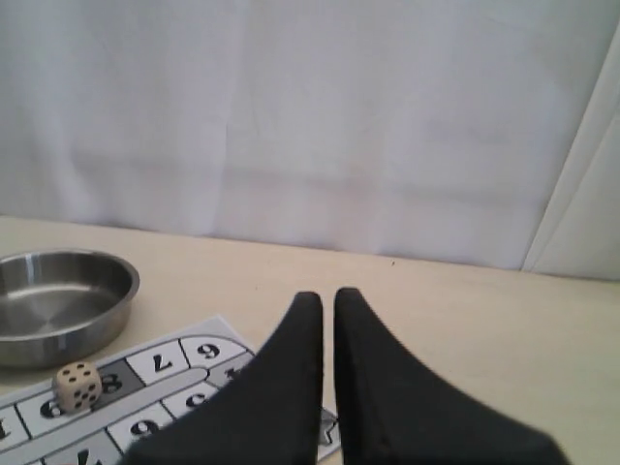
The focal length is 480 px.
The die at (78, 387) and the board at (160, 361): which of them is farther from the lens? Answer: The farther one is the board.
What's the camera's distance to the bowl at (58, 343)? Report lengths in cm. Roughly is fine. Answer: 42 centimetres or so.
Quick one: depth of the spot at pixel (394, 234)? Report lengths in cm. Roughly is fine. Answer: Roughly 73 centimetres from the viewpoint.
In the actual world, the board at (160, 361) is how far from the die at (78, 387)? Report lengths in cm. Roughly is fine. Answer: My estimate is 8 centimetres.
